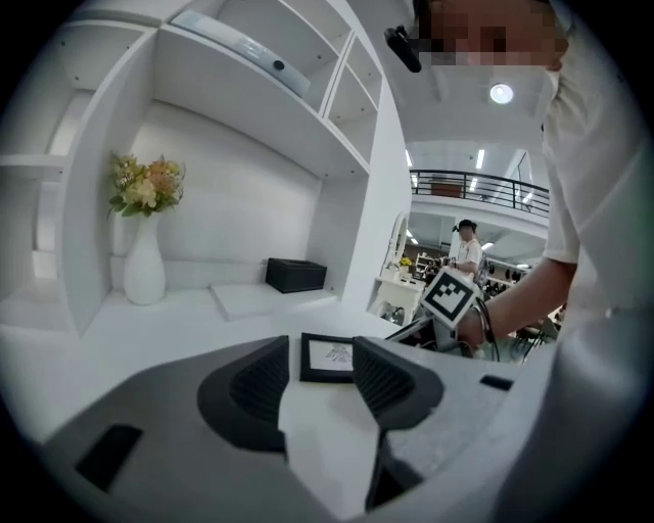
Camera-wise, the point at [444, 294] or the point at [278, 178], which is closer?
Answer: point at [444, 294]
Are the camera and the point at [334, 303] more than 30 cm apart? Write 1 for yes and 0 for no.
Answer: 1
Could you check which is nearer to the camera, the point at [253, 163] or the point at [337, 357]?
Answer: point at [337, 357]
